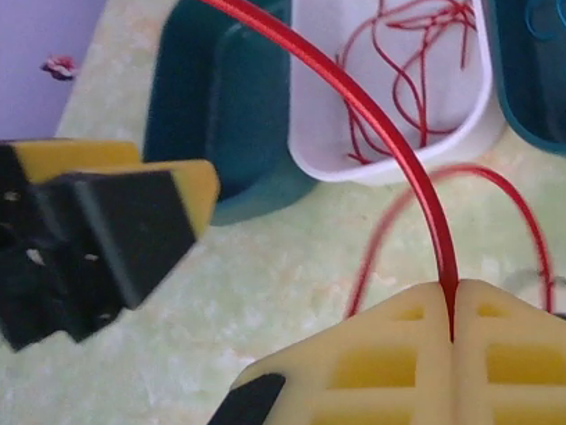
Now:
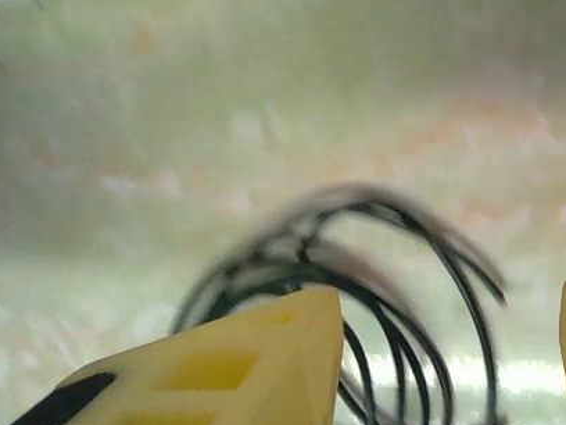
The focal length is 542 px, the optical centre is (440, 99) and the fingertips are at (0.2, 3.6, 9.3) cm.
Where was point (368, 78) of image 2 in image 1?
[560, 243]
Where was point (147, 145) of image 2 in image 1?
[434, 269]
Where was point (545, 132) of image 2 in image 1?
out of view
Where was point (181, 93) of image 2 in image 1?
[456, 243]
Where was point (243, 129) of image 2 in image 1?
[488, 266]
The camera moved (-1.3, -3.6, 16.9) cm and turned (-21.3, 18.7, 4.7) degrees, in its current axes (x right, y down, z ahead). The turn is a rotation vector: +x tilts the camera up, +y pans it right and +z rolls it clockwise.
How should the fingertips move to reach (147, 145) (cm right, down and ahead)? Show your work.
Same point in image 1: (434, 269)
Lens distortion: small
Without the rotation = (434, 269) rotated by (21.3, -18.7, -4.7) degrees = (259, 72)
Parallax in x = 259 − 147 = 112 px
Pixels from centre = 259 − 440 = -181 px
Depth = (focal length × move right − pixels from centre × move ahead) ÷ parallax = (542 × (-1.3) − (-181) × 16.9) ÷ 112 = (-704.6 − (-3058.9)) ÷ 112 = 2354.3 ÷ 112 = 21.0 cm
Right of the camera = (x − centre x) × depth ÷ focal length = (147 − 440) × 21.0 ÷ 542 = -11.4 cm
Down from the camera = (y − centre y) × depth ÷ focal length = (145 − 99) × 21.0 ÷ 542 = 1.8 cm
Offset = (right, down, depth) − fingertips = (-11.4, 1.8, 21.0) − (0.2, 3.6, 9.3) = (-11.6, -1.8, 11.7) cm
Between the fingers? no
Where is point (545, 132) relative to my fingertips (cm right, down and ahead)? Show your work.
Same point in image 1: out of view, so can't triangulate
Estimated depth ≈ 18.7 cm
Right of the camera = (x − centre x) × depth ÷ focal length = (545 − 440) × 18.7 ÷ 542 = 3.6 cm
Down from the camera = (y − centre y) × depth ÷ focal length = (132 − 99) × 18.7 ÷ 542 = 1.1 cm
Offset = (right, down, depth) − fingertips = (3.6, 1.1, 18.7) − (0.2, 3.6, 9.3) = (3.4, -2.5, 9.4) cm
Between the fingers? no
